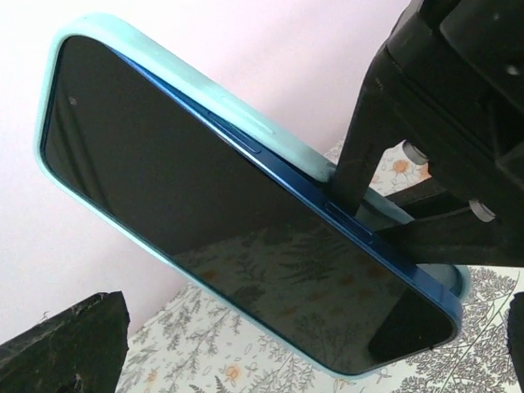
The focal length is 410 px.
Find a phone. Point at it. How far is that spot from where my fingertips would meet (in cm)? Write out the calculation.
Where the fingertips would meet: pixel (316, 314), depth: about 9.5 cm
Phone: pixel (218, 205), depth: about 12.5 cm
Forward = object depth - fingertip depth = 12.5 - 9.5 = 3.0 cm
Right of the fingertips: about -3.0 cm
Down from the fingertips: about -2.3 cm
Total distance = sqrt(forward^2 + right^2 + down^2) = sqrt(3.0^2 + (-3.0)^2 + (-2.3)^2) = 4.8 cm
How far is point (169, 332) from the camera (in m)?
0.435
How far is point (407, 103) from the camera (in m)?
0.081
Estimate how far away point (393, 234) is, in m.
0.123
